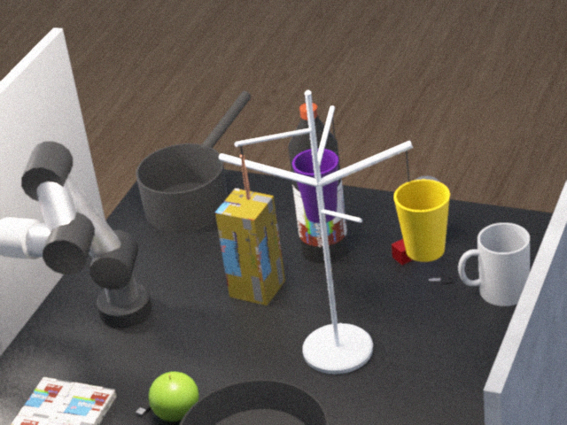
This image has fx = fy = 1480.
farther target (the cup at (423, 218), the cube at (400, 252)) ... cube
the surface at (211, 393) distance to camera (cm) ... 239
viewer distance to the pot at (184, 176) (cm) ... 295
